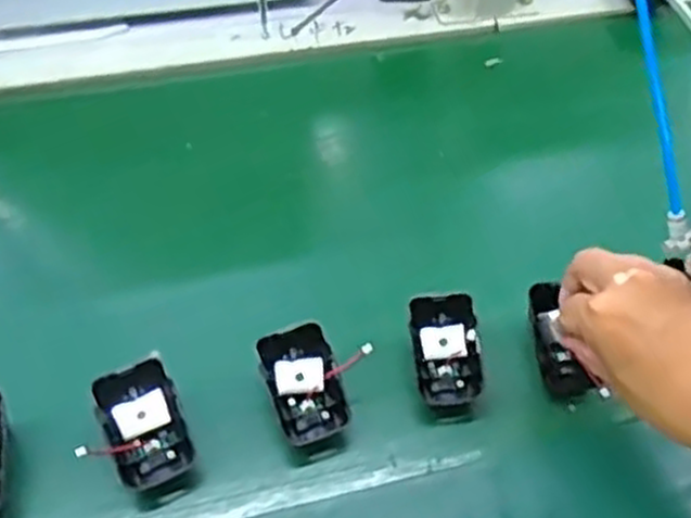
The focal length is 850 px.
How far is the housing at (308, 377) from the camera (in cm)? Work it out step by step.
Edge pixels: (284, 330), (324, 441)
Actual size: about 7.2 cm
Size in the image = sqrt((324 - 284)^2 + (441 - 330)^2) = 118 px
Distance from the camera = focal length * actual size / size in the image = 850 * 7.2 / 118 = 51.9 cm
